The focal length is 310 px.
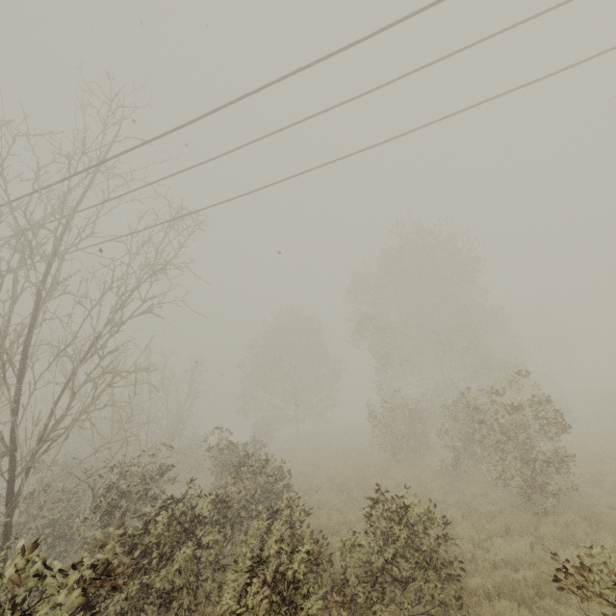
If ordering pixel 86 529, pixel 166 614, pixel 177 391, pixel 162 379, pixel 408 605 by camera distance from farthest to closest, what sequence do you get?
pixel 177 391 → pixel 162 379 → pixel 86 529 → pixel 166 614 → pixel 408 605

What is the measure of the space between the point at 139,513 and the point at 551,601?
9.60 metres

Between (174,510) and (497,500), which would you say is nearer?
(174,510)

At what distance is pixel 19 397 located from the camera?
750 cm

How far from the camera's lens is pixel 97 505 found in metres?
7.76

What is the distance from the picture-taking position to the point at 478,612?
211 inches

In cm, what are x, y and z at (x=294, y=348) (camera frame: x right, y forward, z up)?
(-155, 3416, -454)

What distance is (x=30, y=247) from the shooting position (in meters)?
8.90

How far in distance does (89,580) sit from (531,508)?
11.4 m

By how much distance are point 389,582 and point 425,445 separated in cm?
1446

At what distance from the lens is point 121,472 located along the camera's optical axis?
7344 millimetres

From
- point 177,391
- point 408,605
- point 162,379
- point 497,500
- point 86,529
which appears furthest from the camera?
point 177,391

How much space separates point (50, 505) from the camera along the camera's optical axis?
6773mm

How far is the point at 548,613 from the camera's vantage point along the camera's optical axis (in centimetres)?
591

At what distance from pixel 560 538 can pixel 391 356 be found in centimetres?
1931

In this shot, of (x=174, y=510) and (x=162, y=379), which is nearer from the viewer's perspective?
(x=174, y=510)

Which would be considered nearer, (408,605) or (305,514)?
(408,605)

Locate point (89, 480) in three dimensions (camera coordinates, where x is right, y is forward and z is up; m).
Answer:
(-12.97, 18.33, -10.28)

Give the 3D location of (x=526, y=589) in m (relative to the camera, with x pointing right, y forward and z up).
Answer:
(4.44, 6.28, -5.74)

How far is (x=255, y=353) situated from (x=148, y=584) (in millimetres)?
29393
